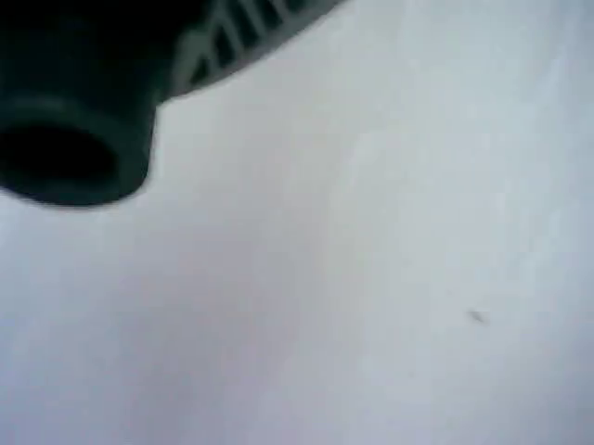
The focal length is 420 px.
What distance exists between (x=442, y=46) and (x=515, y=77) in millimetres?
47

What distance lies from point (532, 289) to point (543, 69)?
131mm

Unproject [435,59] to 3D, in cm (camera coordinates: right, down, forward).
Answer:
(9.0, -9.7, 26.3)

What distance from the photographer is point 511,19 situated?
0.850 ft

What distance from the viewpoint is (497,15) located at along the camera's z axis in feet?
0.85

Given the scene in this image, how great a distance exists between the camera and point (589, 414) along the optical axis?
23.0cm

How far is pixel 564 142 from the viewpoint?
24.8 cm

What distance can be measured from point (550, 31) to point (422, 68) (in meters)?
0.08

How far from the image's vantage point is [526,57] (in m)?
0.26

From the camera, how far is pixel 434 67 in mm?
263

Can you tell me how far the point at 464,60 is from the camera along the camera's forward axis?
0.856 ft

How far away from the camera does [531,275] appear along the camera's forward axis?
0.24m

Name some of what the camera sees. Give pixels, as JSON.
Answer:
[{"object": "black hollow sleeve", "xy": [70, 140]}]

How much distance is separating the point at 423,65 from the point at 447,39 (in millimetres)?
22

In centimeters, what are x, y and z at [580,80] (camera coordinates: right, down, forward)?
(17.2, -8.1, 25.0)
